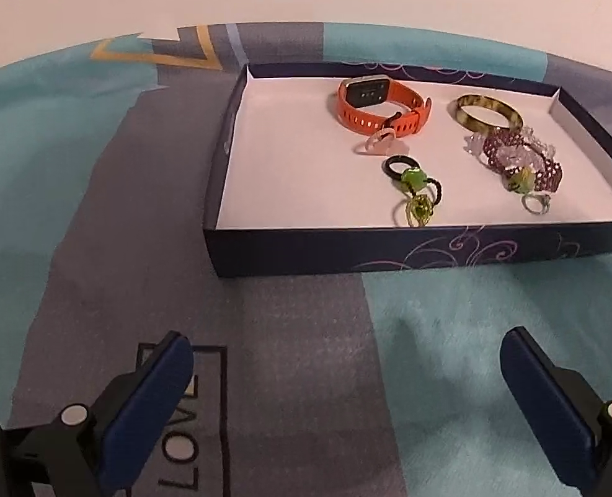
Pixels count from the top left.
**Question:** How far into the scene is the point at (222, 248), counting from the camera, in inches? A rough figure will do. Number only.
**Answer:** 6

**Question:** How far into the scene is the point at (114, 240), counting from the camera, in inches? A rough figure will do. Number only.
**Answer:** 8

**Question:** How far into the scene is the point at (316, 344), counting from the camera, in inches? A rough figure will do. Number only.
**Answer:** 6

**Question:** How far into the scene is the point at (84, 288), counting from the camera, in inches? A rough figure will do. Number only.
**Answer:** 7

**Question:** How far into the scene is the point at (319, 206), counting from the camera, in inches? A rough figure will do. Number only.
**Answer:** 8

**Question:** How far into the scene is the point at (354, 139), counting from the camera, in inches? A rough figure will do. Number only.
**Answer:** 10

